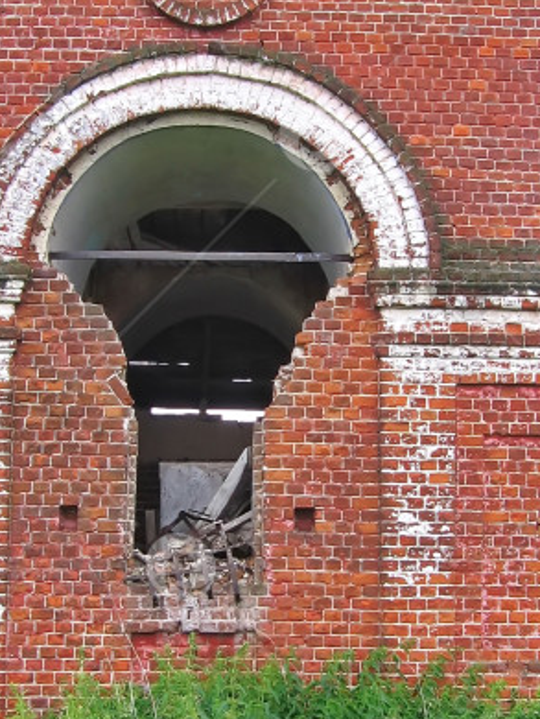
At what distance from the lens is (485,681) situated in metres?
6.97

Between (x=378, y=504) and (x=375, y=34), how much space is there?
3098 millimetres

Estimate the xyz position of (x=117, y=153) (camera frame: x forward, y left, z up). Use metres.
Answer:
(7.93, 1.02, 1.37)

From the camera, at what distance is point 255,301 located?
11.2 meters

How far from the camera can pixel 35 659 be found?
6944 millimetres

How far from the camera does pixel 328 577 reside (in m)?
7.09

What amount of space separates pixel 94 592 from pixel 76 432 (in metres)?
1.01

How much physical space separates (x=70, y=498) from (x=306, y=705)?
194 cm

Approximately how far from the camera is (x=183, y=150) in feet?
27.2

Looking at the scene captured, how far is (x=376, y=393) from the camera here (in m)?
7.35

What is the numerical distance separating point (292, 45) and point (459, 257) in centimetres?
178

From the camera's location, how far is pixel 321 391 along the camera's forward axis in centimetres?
736

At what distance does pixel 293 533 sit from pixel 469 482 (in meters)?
1.14

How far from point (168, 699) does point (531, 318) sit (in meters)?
3.31

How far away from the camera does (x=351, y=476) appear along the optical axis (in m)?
7.24

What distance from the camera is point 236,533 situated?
7933mm

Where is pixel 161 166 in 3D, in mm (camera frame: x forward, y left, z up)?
(8606, 789, 1391)

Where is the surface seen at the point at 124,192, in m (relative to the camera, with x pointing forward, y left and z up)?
(8.84, 1.09, 1.24)
